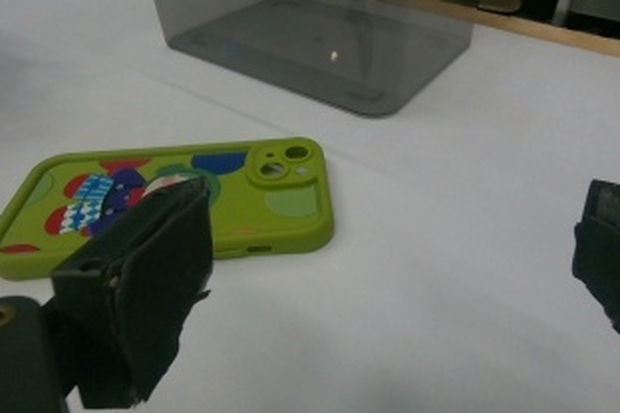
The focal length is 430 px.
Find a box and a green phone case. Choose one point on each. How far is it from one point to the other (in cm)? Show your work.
Box: at (310, 14), depth ≈ 26.3 cm
Green phone case: at (263, 175), depth ≈ 22.0 cm
Gap in the image plane ≈ 10.1 cm
Depth gap = 26.3 - 22.0 = 4.3 cm
Total distance = √(gap in the image plane² + depth gap²) = √(10.1² + 4.3²) = 11.0 cm
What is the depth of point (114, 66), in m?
0.341
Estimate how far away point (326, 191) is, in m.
0.212
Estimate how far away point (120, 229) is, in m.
0.069
